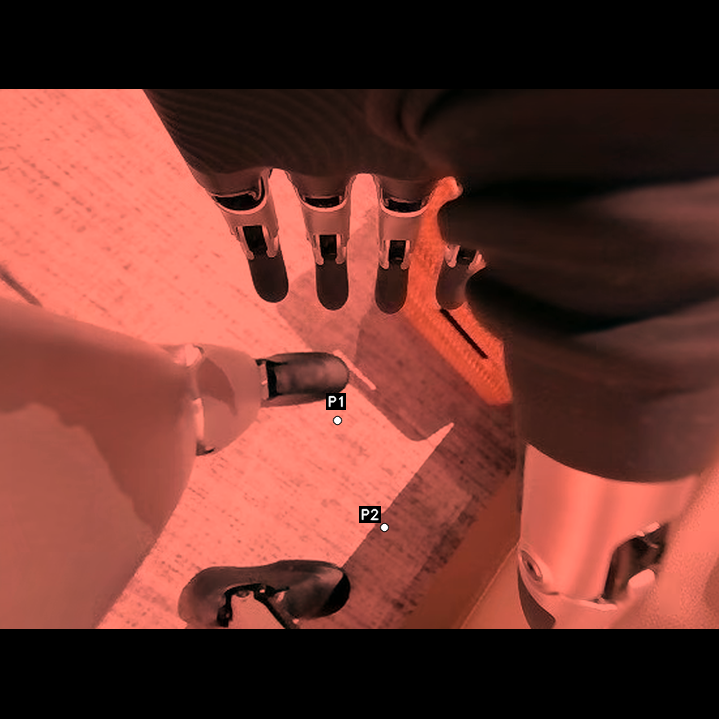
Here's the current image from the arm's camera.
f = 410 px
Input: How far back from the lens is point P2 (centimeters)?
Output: 53.7 centimeters
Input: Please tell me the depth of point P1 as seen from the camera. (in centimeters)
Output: 54.9 centimeters
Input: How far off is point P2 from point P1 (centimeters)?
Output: 16.0 centimeters
